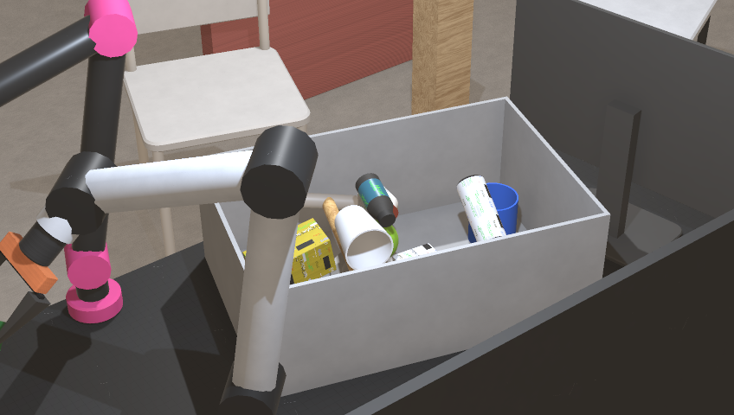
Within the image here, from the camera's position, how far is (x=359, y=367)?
2031mm

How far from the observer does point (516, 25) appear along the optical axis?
2.29 meters

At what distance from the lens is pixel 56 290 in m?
3.39

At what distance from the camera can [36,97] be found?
422.4 cm

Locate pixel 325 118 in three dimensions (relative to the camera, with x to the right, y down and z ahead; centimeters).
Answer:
(-13.8, -29.2, 409.6)

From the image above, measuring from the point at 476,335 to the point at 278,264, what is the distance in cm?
54.4

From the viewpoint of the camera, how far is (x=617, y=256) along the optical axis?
228.0cm

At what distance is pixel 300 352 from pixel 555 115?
2.312ft

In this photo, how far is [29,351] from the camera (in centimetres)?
210.0

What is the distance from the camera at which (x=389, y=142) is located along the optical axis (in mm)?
2293

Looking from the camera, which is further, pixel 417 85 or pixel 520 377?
pixel 417 85

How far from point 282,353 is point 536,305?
0.44 m

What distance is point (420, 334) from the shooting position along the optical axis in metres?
2.04

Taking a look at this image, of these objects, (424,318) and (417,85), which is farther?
(417,85)

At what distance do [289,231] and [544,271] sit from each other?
58.8 centimetres

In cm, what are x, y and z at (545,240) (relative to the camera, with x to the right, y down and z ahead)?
(28.9, 5.4, 201.4)

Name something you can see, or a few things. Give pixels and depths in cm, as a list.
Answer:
- can [479,207]: 220.1 cm
- bottle [376,199]: 215.3 cm

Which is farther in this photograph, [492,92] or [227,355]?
[492,92]
